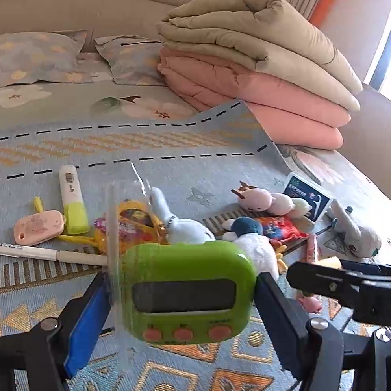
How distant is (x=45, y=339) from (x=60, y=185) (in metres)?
0.237

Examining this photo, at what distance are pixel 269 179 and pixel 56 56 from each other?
2.394ft

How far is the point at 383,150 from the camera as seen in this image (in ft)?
3.706

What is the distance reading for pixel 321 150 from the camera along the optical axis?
0.781 metres

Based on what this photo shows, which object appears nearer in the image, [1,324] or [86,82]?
[1,324]

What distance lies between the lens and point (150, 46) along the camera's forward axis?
0.829 meters

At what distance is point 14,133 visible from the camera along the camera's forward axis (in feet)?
1.075

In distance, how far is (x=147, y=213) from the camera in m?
0.239

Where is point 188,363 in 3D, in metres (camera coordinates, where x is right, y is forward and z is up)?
(-0.005, 0.160, -0.132)

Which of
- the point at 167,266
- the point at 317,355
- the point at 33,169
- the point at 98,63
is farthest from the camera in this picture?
the point at 98,63

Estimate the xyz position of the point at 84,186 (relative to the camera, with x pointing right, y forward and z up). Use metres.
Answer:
(-0.139, 0.283, 0.013)

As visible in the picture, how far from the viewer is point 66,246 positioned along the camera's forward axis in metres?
0.207

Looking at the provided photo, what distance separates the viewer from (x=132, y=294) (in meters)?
0.101

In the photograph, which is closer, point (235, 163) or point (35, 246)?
point (35, 246)

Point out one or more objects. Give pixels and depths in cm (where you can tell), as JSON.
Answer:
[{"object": "pink tag", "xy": [37, 226], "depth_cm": 19.9}, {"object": "highlighter", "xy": [71, 194], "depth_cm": 24.7}, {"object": "white pen", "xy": [32, 252], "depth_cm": 17.9}, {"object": "clear plastic sleeve", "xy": [114, 240]}, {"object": "green digital timer", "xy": [186, 291], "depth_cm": 10.2}]

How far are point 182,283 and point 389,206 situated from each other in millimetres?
881

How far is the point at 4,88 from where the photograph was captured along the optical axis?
48.8 centimetres

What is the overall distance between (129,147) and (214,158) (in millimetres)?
153
